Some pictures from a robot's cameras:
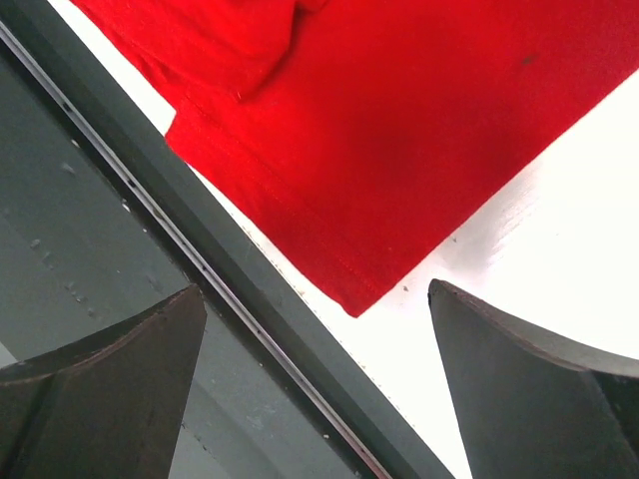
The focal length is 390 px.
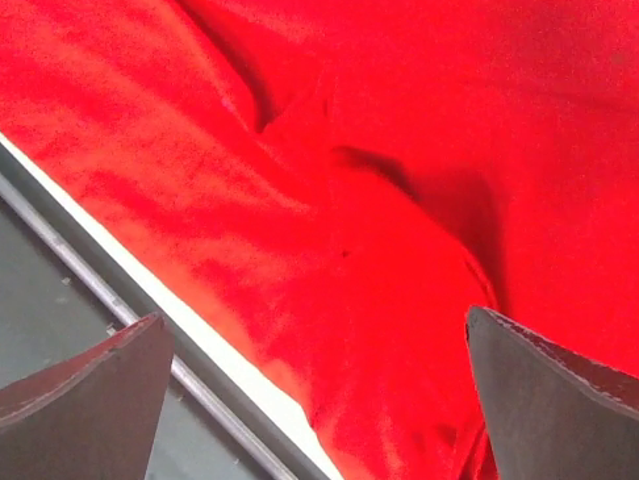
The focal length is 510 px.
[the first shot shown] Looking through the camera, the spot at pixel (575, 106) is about 144 millimetres away.
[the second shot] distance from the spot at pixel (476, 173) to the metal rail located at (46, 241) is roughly 242 millimetres
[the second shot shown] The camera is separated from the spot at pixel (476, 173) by 205 millimetres.
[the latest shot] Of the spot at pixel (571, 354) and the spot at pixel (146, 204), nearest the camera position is the spot at pixel (571, 354).
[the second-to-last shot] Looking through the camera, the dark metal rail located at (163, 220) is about 193 millimetres away.
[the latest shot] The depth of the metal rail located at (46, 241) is 299 millimetres.
